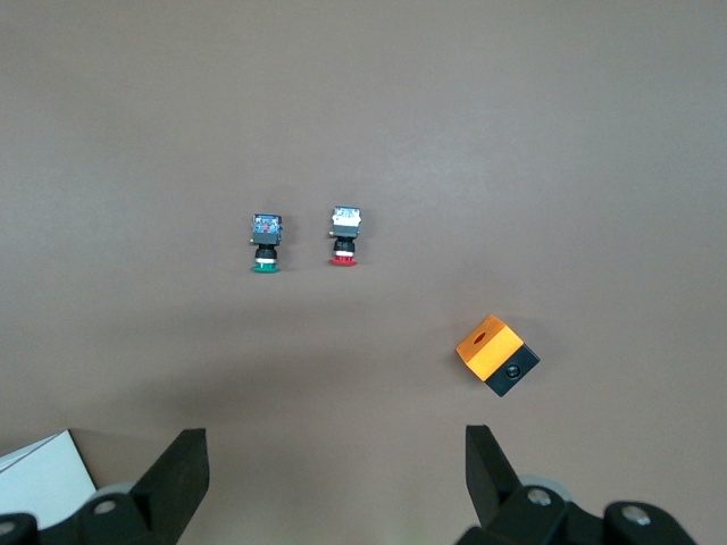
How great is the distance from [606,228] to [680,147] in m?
0.147

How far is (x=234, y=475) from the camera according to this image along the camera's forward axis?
2.171 feet

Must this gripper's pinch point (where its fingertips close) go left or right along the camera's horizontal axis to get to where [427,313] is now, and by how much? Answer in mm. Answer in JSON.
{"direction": "right", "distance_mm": 98}

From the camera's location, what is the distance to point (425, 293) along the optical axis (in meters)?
0.625

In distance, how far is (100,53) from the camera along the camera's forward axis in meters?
0.593

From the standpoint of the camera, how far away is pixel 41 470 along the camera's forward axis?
0.587m

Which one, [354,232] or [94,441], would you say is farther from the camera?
[94,441]

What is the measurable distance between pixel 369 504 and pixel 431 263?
37.9 centimetres

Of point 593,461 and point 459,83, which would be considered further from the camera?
point 593,461

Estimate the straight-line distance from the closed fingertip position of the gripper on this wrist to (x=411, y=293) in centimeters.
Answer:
46.9

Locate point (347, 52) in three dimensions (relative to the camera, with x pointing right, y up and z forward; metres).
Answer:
(-0.026, 0.298, 0.589)

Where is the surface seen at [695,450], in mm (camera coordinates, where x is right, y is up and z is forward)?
(489, -261, 646)

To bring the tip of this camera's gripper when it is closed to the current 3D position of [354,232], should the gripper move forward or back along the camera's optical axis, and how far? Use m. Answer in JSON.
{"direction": "forward", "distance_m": 0.428}

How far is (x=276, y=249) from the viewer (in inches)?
24.47

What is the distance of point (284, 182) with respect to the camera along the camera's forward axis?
0.611 meters

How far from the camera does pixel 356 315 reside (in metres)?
0.630

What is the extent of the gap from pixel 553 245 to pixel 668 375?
0.846ft

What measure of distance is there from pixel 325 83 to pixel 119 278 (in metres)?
0.402

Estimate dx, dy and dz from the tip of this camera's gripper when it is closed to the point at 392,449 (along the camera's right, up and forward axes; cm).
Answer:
(5.0, -20.1, 49.0)

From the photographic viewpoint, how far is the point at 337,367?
64.0 centimetres

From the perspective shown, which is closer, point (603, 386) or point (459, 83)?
point (459, 83)

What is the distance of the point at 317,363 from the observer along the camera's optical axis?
63.9 centimetres

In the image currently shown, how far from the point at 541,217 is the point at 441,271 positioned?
0.517 feet

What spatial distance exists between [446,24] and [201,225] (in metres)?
0.432

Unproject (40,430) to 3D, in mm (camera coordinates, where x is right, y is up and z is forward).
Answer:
(-491, -236, 656)
